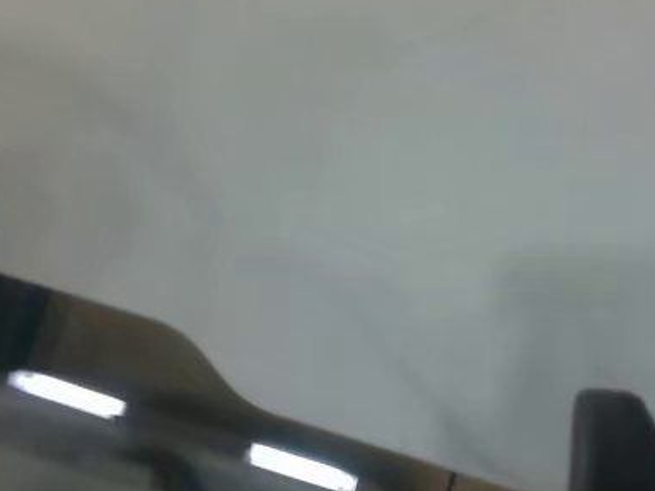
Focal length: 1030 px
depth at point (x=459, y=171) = 48.1cm.
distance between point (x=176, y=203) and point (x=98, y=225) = 3.9cm.
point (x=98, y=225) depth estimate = 50.2cm.
